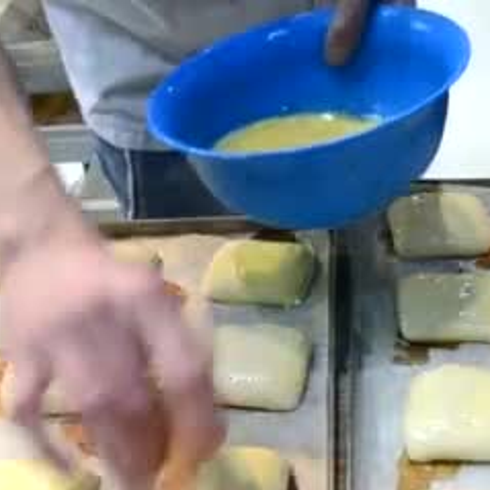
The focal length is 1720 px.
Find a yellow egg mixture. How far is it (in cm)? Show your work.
Location: (294, 132)
Edges: (216, 144), (378, 119)
Size in the image = sqrt((378 - 216)**2 + (144 - 119)**2) = 164 px
Real size ~ 11.1 cm
Depth = focal length * real size / size in the image = 1720 * 11.1 / 164 = 116.4 cm
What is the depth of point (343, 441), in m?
1.133
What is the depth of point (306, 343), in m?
1.203
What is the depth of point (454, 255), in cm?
127.5
